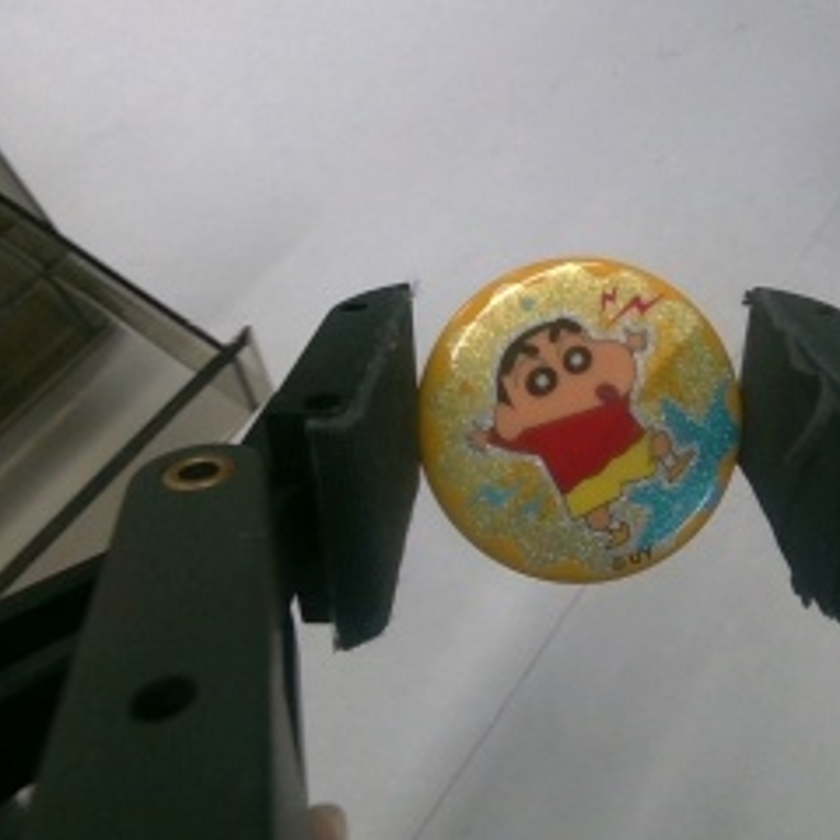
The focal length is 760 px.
### I want to know how far the small round pin badge at (575, 383) is from the camera. In cm, please. Reply in plain English.
Estimated at 9.3 cm.

### is the small round pin badge at (575, 383) thinner than 2.9 cm across
Return a boolean.
False

